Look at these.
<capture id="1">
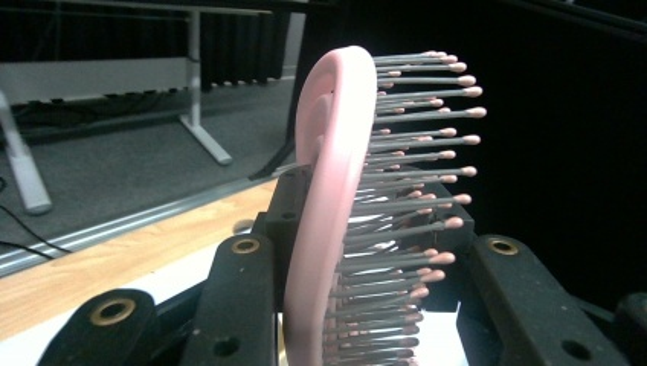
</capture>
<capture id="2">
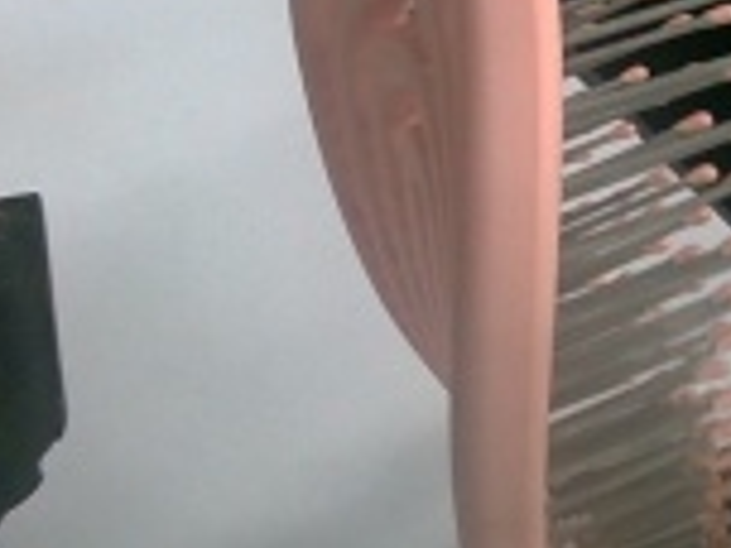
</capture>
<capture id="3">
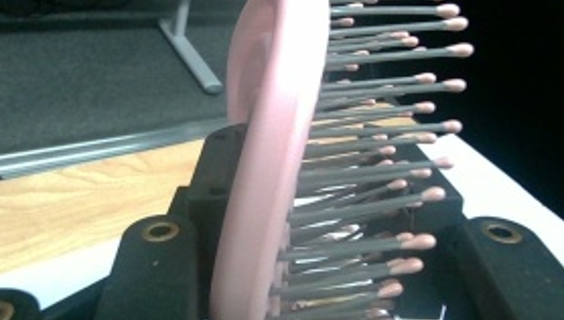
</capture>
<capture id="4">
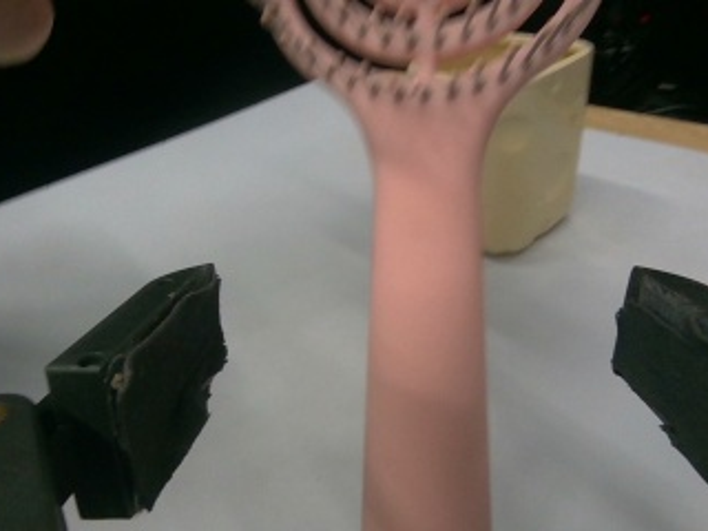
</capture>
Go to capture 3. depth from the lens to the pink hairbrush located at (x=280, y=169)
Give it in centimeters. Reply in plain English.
From the look of it, the pink hairbrush located at (x=280, y=169) is 6.4 cm from the camera.
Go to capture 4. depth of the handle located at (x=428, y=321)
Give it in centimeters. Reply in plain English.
The distance from the camera to the handle located at (x=428, y=321) comes out to 10.7 cm.
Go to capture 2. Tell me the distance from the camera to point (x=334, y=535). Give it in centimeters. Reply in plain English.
The distance between the lens and point (x=334, y=535) is 29.8 cm.
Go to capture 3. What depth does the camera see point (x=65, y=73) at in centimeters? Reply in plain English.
From the lens, point (x=65, y=73) is about 140.0 cm away.
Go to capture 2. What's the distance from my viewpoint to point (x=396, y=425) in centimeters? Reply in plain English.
From the look of it, point (x=396, y=425) is 32.6 cm from the camera.
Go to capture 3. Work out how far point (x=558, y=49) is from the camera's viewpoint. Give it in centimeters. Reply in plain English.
The depth of point (x=558, y=49) is 88.5 cm.
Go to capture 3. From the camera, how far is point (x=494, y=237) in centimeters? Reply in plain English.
Point (x=494, y=237) is at a depth of 7.4 cm.
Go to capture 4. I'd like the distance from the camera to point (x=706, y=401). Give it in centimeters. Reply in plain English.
The camera is separated from point (x=706, y=401) by 7.0 cm.
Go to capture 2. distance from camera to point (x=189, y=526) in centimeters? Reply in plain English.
The distance from the camera to point (x=189, y=526) is 28.3 cm.
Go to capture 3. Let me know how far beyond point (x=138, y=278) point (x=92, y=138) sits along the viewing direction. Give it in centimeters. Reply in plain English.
The front-to-back separation from point (x=138, y=278) back to point (x=92, y=138) is 116.2 cm.
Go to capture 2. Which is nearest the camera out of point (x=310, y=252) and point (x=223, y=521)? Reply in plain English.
Between point (x=310, y=252) and point (x=223, y=521), the one that comes first in depth is point (x=223, y=521).
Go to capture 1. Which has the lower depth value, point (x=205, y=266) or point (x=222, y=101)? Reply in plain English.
In the depth comparison of point (x=205, y=266) and point (x=222, y=101), the closer one is point (x=205, y=266).
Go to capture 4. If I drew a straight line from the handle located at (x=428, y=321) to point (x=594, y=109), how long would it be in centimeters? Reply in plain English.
The real-world distance between the handle located at (x=428, y=321) and point (x=594, y=109) is approximately 48.7 cm.
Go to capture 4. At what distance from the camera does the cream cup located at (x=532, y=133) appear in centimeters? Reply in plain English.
The cream cup located at (x=532, y=133) appears at a camera distance of 24.3 cm.
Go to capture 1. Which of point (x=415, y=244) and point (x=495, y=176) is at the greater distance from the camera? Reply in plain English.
Of point (x=415, y=244) and point (x=495, y=176), the one sitting further away is point (x=495, y=176).
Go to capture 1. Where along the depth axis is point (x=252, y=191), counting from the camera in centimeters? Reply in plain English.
The depth of point (x=252, y=191) is 59.3 cm.
